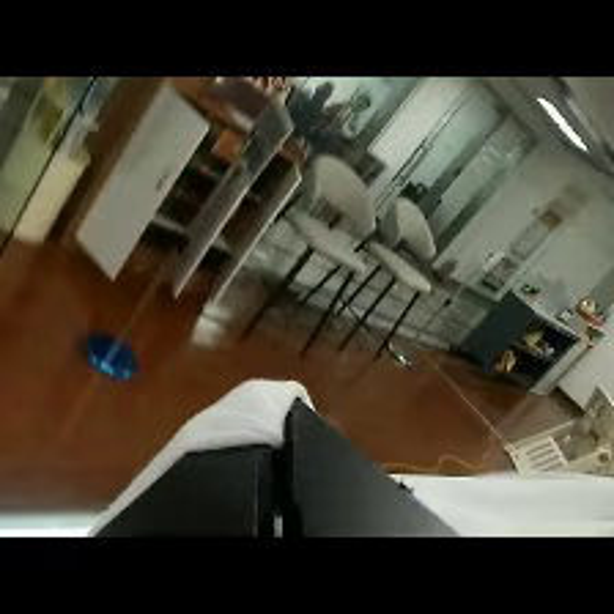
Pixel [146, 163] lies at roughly 2.01 meters from the camera.
